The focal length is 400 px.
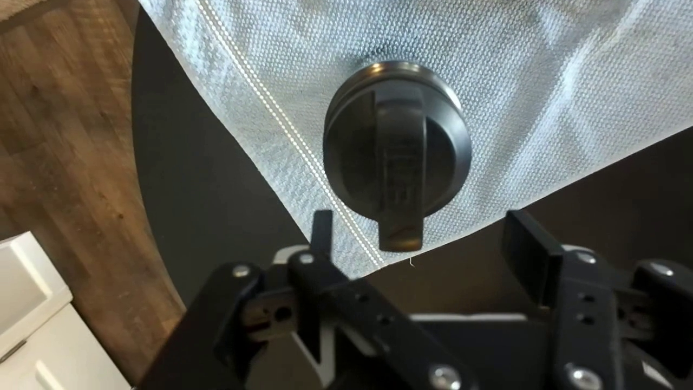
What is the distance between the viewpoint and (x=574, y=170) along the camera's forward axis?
0.440 meters

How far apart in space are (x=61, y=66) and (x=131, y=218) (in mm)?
510

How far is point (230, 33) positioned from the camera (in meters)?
0.413

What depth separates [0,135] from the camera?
129.3cm

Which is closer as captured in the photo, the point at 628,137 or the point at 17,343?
the point at 628,137

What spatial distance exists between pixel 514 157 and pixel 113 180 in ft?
4.295

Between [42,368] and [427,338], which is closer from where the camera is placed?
[427,338]

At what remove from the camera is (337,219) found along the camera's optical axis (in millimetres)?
482

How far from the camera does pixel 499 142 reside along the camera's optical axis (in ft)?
1.422

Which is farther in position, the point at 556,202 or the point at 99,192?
the point at 99,192

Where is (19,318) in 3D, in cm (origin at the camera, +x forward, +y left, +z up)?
(132.6, 109.5, -40.9)

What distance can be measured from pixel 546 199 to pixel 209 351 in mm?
456

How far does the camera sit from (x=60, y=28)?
1.158 meters

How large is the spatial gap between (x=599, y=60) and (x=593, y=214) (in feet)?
0.569

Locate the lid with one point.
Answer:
[398,157]

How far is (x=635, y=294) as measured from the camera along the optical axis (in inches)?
4.44

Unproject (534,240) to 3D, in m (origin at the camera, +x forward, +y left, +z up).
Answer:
(0.137, -0.064, -0.015)

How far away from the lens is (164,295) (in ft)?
4.902
